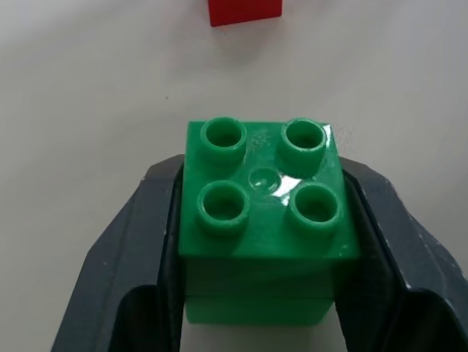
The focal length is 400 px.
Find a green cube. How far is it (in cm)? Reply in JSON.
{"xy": [268, 241], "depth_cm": 6.7}
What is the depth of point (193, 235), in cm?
6.7
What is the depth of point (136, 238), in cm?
6.2
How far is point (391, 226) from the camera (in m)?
0.064
